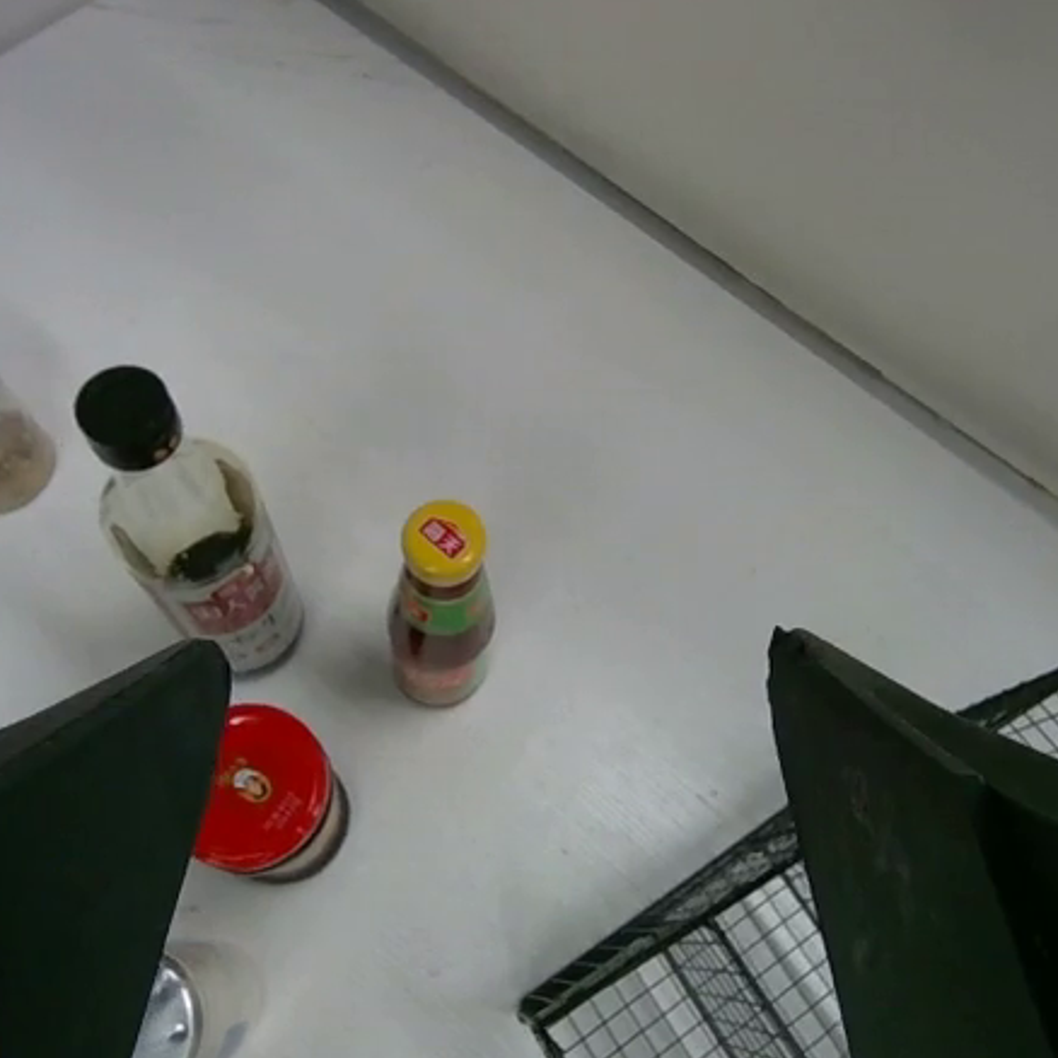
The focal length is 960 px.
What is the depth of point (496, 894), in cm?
49.8
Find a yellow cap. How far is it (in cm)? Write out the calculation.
Pixel: (445, 535)
Opposite edges: (444, 501), (444, 585)
Apparent size = 585 − 501 = 84 px
True size ≈ 3.3 cm
Distance from the camera = focal length × true size ÷ apparent size = 960 × 3.3 ÷ 84 = 37.7 cm
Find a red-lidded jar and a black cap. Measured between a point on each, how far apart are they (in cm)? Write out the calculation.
Red-lidded jar: pixel (278, 812), depth ≈ 37.6 cm
Black cap: pixel (124, 409), depth ≈ 31.5 cm
Difference across the image ≈ 15.6 cm
Depth difference = 37.6 − 31.5 = 6.1 cm
Straight-line distance = √(difference across the image² + depth difference²) = √(15.6² + 6.1²) = 16.8 cm
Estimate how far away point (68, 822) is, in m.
0.097
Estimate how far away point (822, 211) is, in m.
0.599
